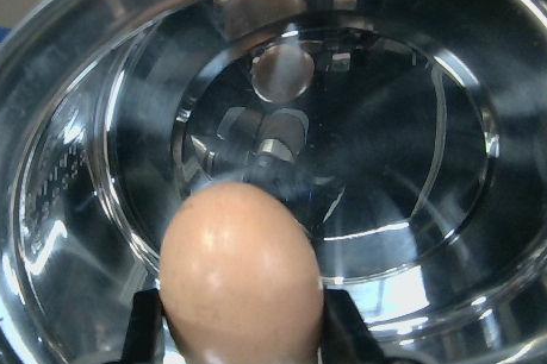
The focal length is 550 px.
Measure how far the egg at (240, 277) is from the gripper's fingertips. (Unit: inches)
1.1

